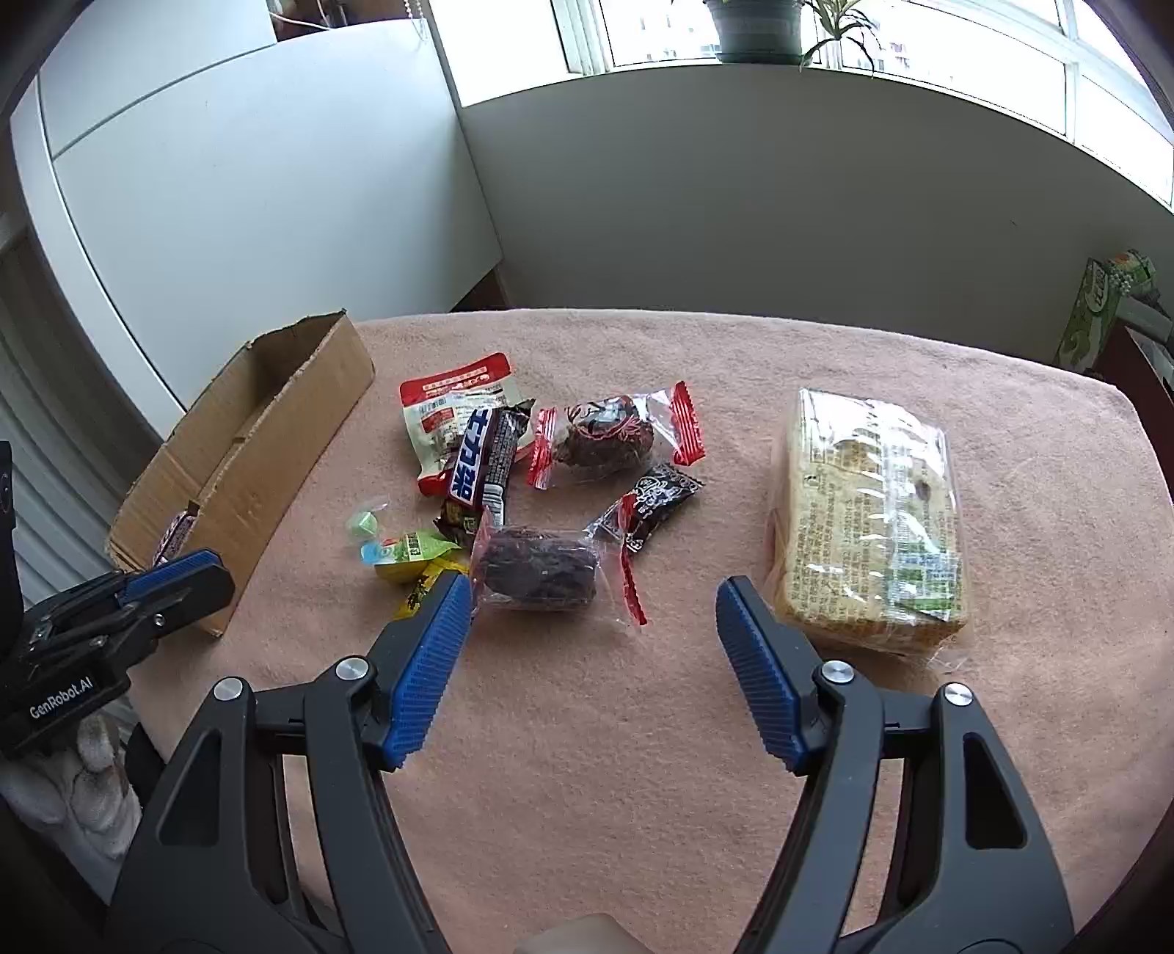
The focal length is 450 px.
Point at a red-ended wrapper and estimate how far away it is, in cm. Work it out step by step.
Pixel: (544, 573)
Endpoints: (557, 611), (564, 529)
Size in pixels = √((564 − 557)² + (611 − 529)²) = 82 px
Physical size ≈ 3.3 cm
Depth = focal length × physical size / size in pixels = 450 × 3.3 / 82 = 18.1 cm
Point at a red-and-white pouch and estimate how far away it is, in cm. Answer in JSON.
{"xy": [456, 419], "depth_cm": 25.5}
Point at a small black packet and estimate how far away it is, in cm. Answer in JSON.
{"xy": [661, 500], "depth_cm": 19.9}
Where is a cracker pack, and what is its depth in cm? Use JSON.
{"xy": [866, 514], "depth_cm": 14.1}
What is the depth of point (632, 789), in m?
0.13
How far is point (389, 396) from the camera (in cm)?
31.8
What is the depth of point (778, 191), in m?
0.53
